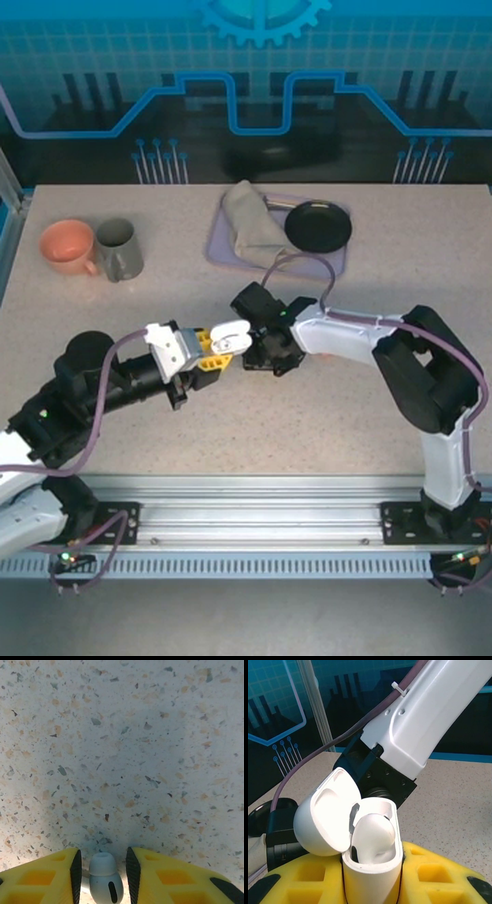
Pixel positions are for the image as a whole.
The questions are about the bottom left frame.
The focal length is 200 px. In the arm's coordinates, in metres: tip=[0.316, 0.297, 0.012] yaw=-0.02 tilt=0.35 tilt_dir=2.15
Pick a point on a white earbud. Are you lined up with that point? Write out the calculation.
White earbud: pixel (105, 879)
Going straight down, the gripper lands at: (104, 858)
Gap right in the picture ≈ 0.003 m
Gap up in the picture ≈ -0.004 m
Picture right, in the arm's axes = (cos(yaw), sin(yaw)) = (cos(-0.02), sin(-0.02)) = (1.000, -0.020)
Picture up, in the arm's axes = (-sin(yaw), cos(yaw)) = (0.020, 1.000)
Move = gap right × picture right + gap up × picture up = 0.003 × (1.000, -0.020) + (-0.004) × (0.020, 1.000) = (0.003, -0.004) m
New position = tip + move = (0.316, 0.297) + (0.003, -0.004) = (0.319, 0.293) m
Length of the move = √(0.003² + (-0.004)²) = 0.005 m
Lined up (within 0.02 m)? 0.005 < 0.02, so yes
